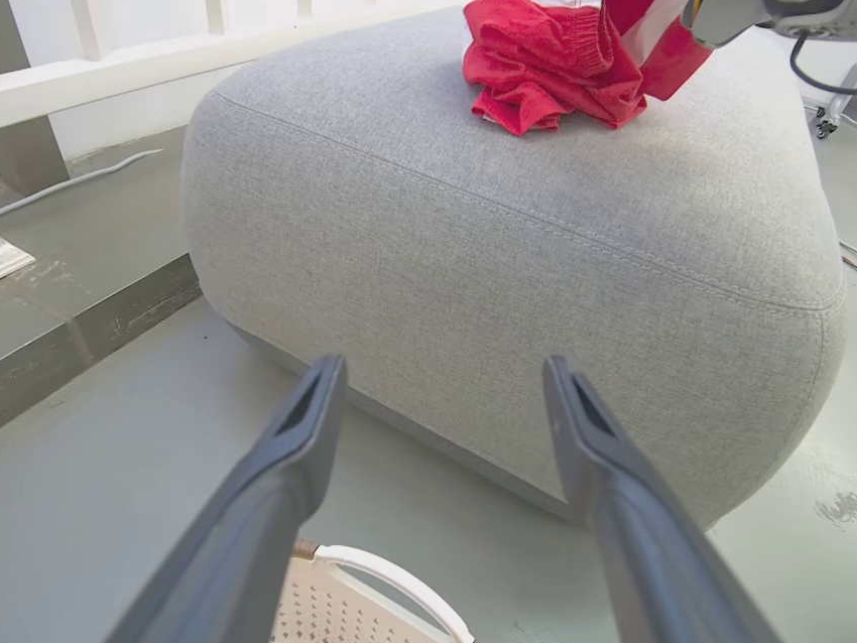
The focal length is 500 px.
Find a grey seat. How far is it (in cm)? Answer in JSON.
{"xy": [539, 229], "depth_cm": 31.0}
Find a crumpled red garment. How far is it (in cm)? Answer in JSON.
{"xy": [570, 57], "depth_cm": 30.7}
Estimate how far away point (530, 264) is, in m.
0.312
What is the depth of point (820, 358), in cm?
29.3
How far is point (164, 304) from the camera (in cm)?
61.4
